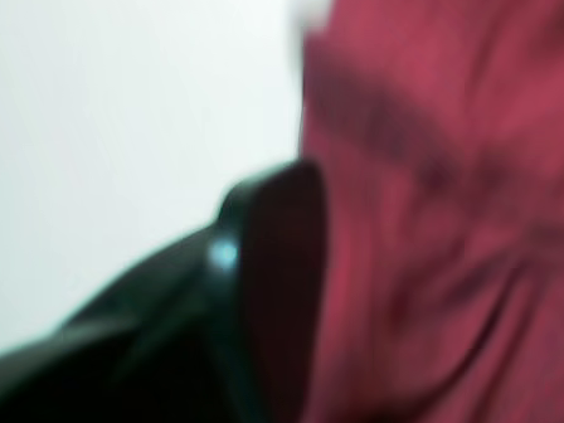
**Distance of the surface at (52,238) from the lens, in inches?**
9.1 in

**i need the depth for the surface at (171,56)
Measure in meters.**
0.204 m

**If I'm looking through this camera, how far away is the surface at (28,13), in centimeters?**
22.5 cm

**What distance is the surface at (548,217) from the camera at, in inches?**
6.1 in

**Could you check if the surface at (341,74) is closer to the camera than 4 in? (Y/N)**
N

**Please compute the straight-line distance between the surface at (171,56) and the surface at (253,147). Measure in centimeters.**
3.4 cm

